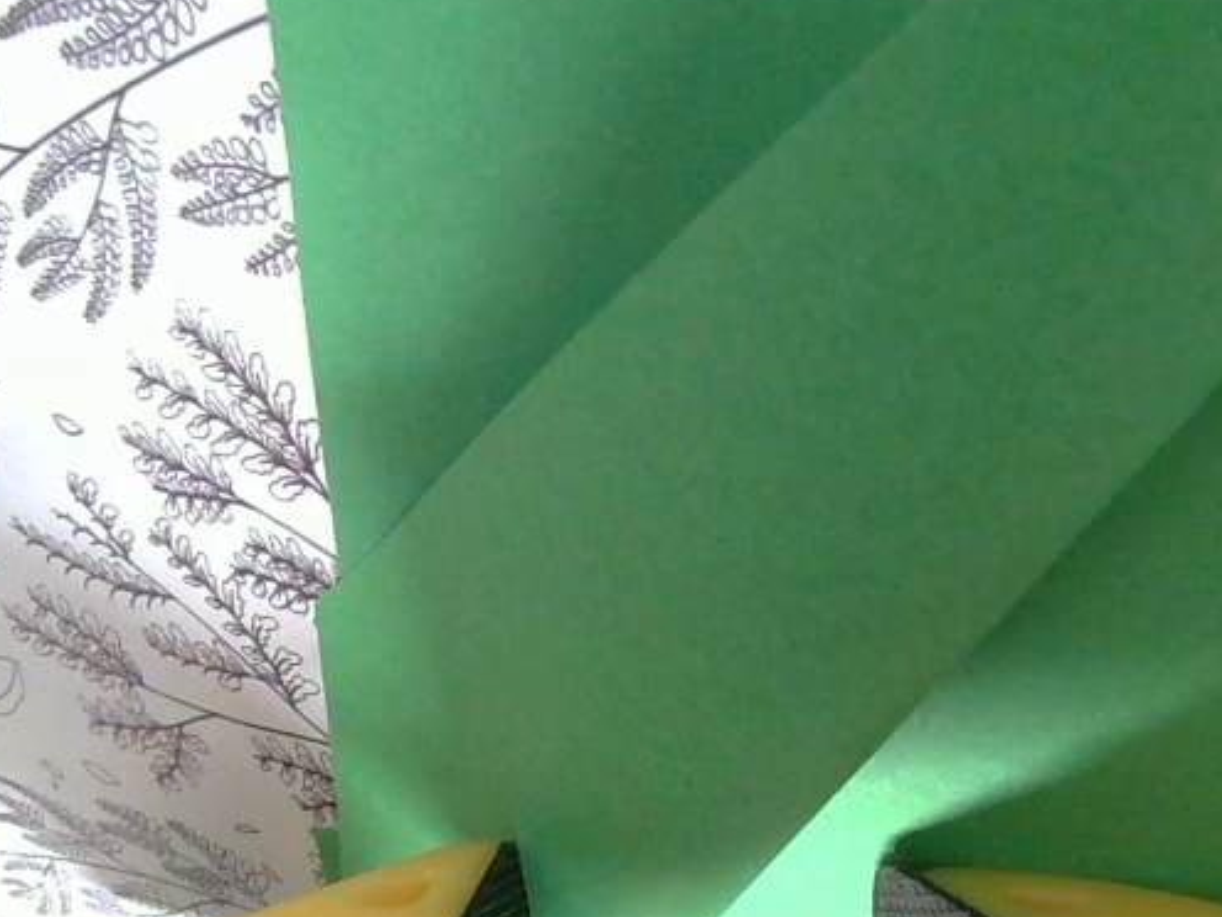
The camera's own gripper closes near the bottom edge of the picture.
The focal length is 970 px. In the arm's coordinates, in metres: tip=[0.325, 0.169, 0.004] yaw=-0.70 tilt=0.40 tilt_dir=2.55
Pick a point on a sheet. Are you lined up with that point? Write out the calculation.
Sheet: pixel (915, 420)
Going straight down, the gripper lands at: (736, 881)
Error right in the picture ≈ 0.014 m
Error up in the picture ≈ 0.051 m
Picture right, in the arm's axes = (cos(yaw), sin(yaw)) = (cos(-0.70), sin(-0.70)) = (0.765, -0.644)
Picture up, in the arm's axes = (-sin(yaw), cos(yaw)) = (0.644, 0.765)
Move = error right × picture right + error up × picture up = 0.014 × (0.765, -0.644) + 0.051 × (0.644, 0.765) = (0.044, 0.030) m
New position = tip + move = (0.325, 0.169) + (0.044, 0.030) = (0.369, 0.199) m
Distance to move = √(0.044² + 0.030²) = 0.053 m
Lined up (within 0.02 m)? 0.053 ≥ 0.02, so no
